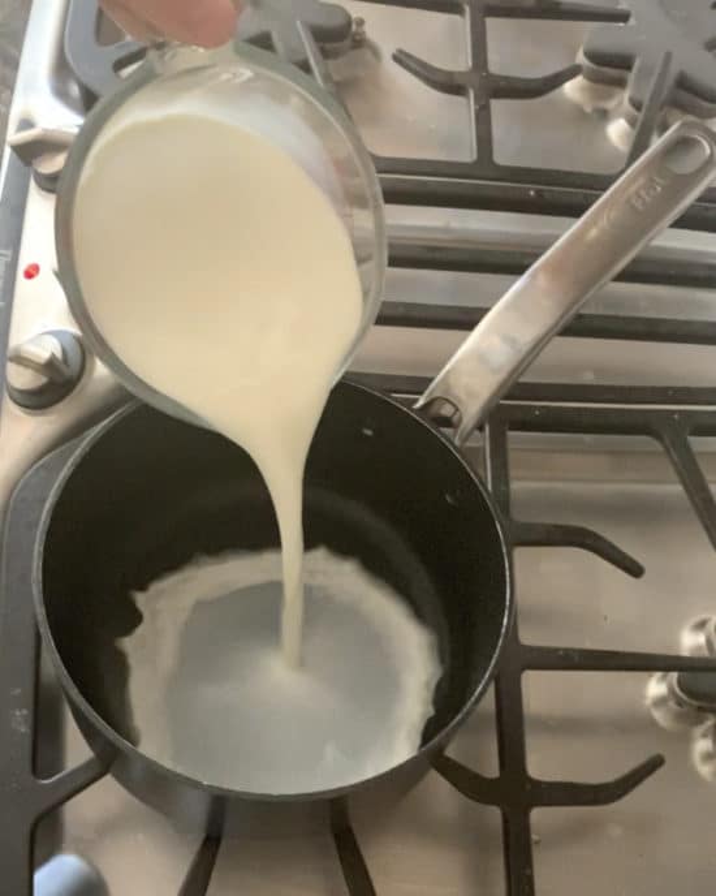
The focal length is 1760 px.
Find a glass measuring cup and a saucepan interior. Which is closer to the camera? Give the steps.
Glass measuring cup: pixel (261, 115), depth ≈ 64.3 cm
Saucepan interior: pixel (228, 508), depth ≈ 78.3 cm
Comparison: 64.3 < 78.3
Answer: glass measuring cup
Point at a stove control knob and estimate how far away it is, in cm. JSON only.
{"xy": [44, 369], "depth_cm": 69.6}
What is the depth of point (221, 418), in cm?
68.0
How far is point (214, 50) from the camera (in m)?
0.623
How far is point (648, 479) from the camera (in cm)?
74.0
